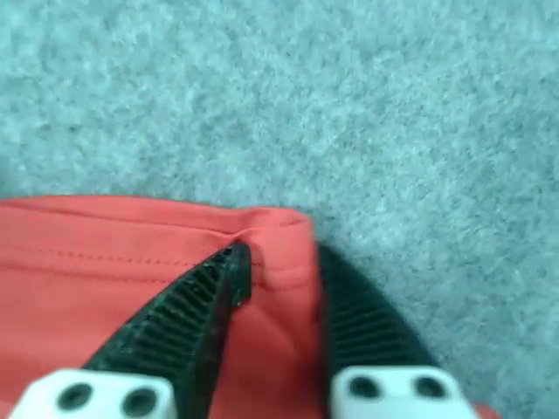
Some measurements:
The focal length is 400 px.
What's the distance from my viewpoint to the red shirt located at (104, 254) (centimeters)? 11.6 cm
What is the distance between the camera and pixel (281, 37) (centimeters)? 11.5 cm
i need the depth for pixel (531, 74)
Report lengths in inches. 4.7 in
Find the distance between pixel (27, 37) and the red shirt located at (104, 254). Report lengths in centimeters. 6.4 cm
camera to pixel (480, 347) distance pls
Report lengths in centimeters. 13.2 cm
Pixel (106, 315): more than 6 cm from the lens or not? yes
